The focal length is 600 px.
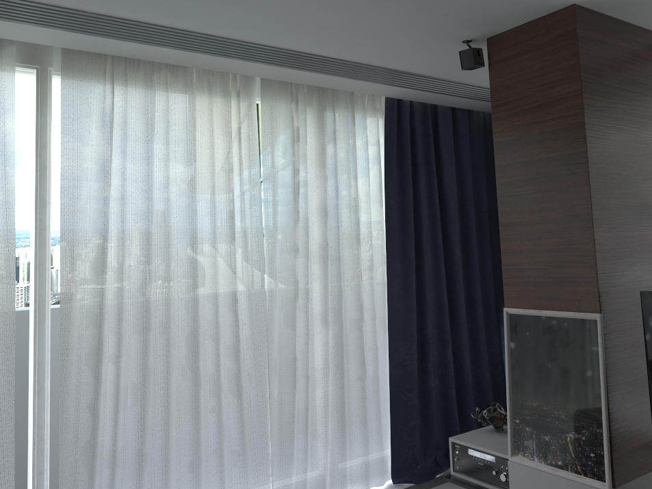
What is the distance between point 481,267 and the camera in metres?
4.63

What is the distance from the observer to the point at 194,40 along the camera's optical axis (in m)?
2.85

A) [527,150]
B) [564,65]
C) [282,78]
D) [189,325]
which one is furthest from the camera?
[282,78]

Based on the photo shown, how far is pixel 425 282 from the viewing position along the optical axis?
423 cm

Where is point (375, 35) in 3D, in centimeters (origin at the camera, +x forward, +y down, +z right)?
(288, -102, 24)

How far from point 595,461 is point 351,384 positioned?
1.65 metres

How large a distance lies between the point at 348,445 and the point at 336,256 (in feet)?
3.87

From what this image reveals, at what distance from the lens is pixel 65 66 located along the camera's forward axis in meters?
2.96

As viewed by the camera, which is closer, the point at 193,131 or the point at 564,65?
the point at 564,65

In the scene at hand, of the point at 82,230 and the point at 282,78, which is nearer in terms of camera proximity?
the point at 82,230

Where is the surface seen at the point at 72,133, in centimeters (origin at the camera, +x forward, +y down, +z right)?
(297, -55, -126)

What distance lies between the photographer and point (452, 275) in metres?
4.40

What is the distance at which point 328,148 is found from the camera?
3.88 m

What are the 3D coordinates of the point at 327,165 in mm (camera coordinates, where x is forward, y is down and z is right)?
(3794, -497, 8)

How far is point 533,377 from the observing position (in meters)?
2.81

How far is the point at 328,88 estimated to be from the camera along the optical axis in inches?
153

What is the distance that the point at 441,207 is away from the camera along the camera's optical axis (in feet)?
14.5

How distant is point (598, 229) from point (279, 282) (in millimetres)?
1832

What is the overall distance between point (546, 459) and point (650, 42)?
6.76ft

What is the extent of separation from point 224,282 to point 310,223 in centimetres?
69

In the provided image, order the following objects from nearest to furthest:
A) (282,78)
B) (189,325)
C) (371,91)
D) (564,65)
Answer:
(564,65) → (189,325) → (282,78) → (371,91)

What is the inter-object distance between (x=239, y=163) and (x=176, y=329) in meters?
0.98

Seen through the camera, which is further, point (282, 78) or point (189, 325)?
point (282, 78)
